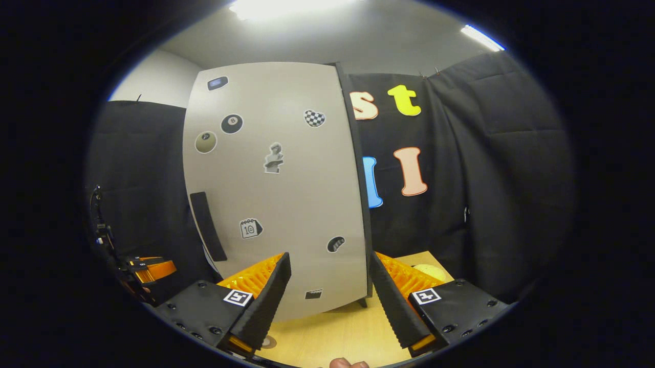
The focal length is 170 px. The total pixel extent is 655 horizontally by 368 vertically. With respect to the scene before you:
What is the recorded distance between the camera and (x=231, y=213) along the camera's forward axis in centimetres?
23.6

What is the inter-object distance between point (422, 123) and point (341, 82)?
2.549 feet

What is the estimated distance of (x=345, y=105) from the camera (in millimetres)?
327

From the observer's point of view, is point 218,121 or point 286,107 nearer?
point 218,121

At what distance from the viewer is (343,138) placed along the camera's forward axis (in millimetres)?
327

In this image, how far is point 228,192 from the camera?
0.23m

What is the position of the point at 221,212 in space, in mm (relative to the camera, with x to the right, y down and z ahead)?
(-176, 47, 226)

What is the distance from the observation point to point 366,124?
0.86m

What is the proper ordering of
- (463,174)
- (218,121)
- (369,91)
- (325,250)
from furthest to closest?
(369,91), (463,174), (325,250), (218,121)

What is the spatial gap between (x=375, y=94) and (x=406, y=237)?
3.397 ft

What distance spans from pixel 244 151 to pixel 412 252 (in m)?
1.06

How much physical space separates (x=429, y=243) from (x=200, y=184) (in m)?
1.14

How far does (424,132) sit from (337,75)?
0.78 metres

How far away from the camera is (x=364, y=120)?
857 mm

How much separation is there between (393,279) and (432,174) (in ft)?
3.13

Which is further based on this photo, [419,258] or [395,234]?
[395,234]

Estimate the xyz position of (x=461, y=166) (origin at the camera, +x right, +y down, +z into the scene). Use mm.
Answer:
(777, -143, 712)

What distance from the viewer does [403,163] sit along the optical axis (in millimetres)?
852

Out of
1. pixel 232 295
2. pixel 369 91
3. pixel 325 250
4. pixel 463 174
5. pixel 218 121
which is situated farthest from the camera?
pixel 369 91

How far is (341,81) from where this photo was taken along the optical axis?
12.51 inches

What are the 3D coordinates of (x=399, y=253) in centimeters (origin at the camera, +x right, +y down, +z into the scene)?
(44.3, 46.6, 87.6)

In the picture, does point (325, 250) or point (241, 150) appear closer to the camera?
point (241, 150)

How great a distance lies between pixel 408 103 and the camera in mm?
837
